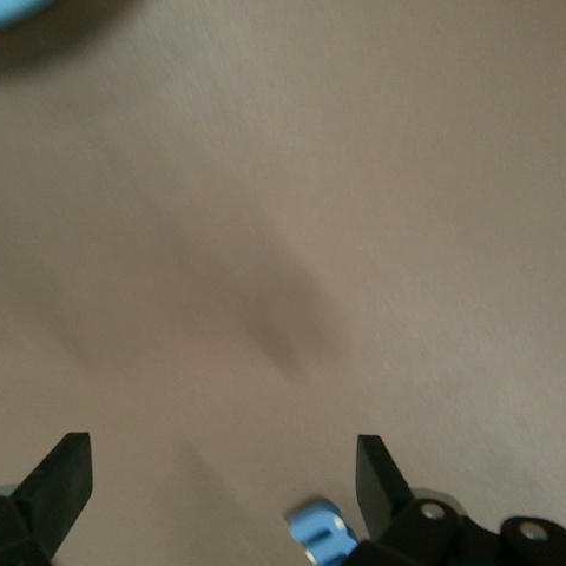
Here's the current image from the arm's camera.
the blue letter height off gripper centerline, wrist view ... 57 mm down
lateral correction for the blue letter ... 42 mm to the right
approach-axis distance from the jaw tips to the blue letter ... 44 mm
